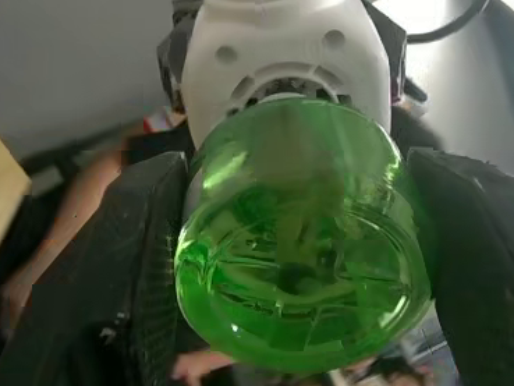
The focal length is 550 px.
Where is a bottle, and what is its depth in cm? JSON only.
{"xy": [300, 266], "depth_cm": 8.5}
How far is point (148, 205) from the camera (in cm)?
8.0
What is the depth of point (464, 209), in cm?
7.8
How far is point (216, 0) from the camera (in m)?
0.13
